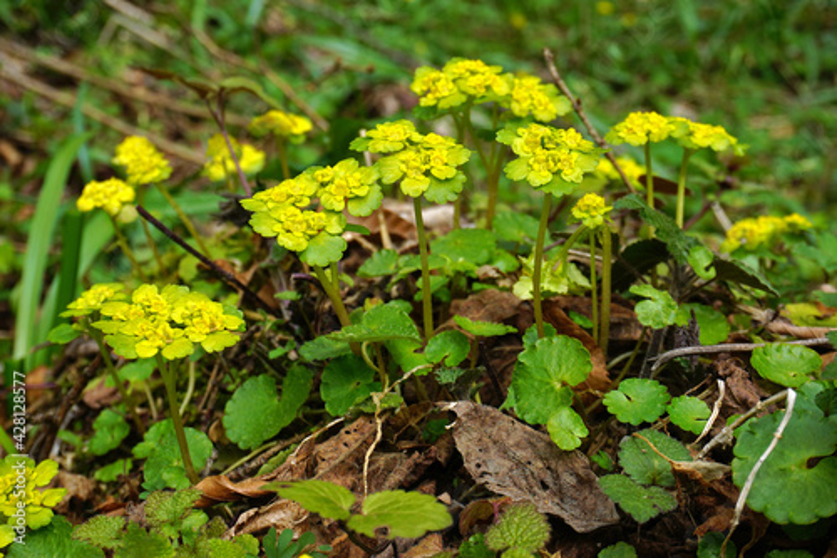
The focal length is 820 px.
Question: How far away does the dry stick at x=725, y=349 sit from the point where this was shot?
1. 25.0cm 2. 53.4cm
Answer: 1. 25.0cm

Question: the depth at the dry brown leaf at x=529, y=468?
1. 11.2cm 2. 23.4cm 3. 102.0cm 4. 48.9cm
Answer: 2. 23.4cm

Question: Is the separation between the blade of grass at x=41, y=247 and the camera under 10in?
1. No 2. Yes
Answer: 1. No

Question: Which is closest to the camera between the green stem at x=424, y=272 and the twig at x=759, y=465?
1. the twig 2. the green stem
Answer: 1. the twig

